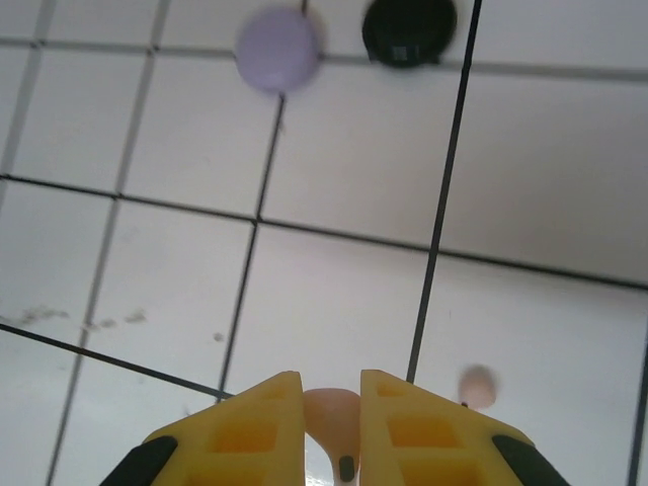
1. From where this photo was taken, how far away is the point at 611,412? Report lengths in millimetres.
177 millimetres.
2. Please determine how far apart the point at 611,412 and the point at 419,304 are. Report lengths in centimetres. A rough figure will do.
10 centimetres.
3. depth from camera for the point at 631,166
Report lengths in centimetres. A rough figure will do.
19 centimetres.
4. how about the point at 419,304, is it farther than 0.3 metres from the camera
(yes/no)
No.
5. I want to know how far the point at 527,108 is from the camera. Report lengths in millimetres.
202 millimetres.
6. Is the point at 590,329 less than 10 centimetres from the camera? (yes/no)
No.
